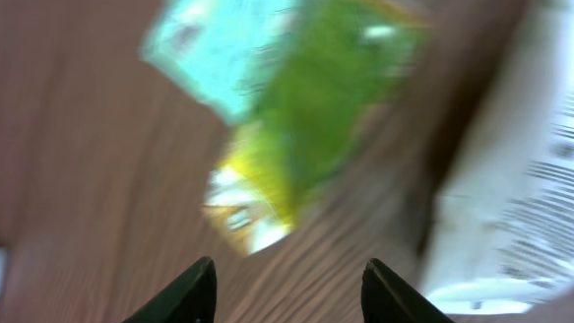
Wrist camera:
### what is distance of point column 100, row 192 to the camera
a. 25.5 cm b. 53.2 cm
a

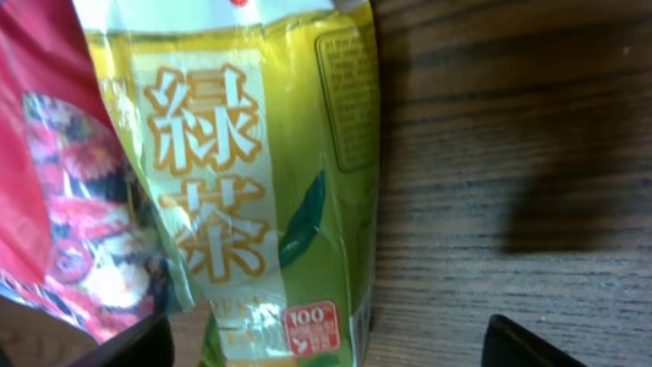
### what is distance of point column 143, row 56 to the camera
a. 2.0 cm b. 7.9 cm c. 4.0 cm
b

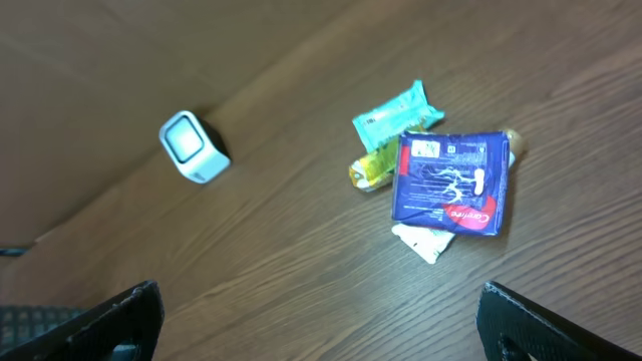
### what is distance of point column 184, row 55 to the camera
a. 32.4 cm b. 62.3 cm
b

